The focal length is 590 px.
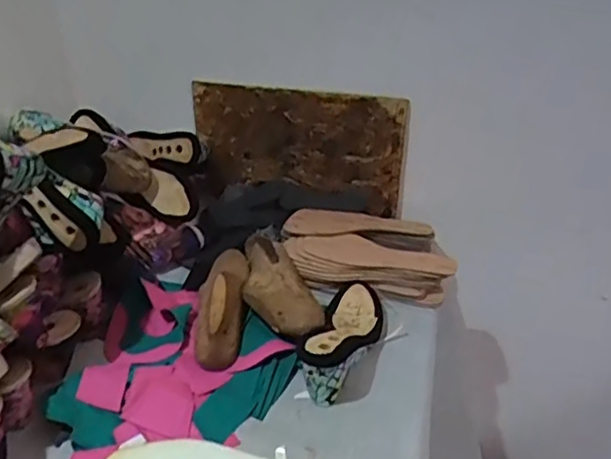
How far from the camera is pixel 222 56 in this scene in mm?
898

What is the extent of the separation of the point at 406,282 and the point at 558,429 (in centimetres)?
55.0

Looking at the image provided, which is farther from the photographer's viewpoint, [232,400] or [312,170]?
[312,170]

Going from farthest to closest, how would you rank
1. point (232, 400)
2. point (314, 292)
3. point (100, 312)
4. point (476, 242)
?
point (476, 242), point (314, 292), point (100, 312), point (232, 400)

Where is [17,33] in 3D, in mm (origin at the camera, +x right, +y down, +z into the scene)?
(-497, -338, 1022)

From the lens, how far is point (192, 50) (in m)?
0.912

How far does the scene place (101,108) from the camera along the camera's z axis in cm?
108.0

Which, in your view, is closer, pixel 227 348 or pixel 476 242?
pixel 227 348

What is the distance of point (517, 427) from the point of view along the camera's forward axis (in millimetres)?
1191

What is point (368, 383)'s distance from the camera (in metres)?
0.754

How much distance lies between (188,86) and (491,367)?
762 millimetres

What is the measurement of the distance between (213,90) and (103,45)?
0.676 ft

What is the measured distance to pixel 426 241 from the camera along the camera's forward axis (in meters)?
0.937

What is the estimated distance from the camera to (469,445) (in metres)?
1.220

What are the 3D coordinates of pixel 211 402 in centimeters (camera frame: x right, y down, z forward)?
(-11.6, 21.4, 73.0)

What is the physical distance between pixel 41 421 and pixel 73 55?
0.626m

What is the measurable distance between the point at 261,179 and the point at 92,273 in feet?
1.118

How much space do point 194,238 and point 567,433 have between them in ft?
2.692

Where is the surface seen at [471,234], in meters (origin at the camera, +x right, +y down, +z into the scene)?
(0.284, 0.008, 1.019)

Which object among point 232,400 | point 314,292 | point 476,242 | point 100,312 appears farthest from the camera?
point 476,242

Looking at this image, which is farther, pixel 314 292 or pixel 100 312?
pixel 314 292

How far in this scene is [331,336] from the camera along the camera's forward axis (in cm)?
73.0

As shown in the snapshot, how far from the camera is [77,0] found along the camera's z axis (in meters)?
0.940
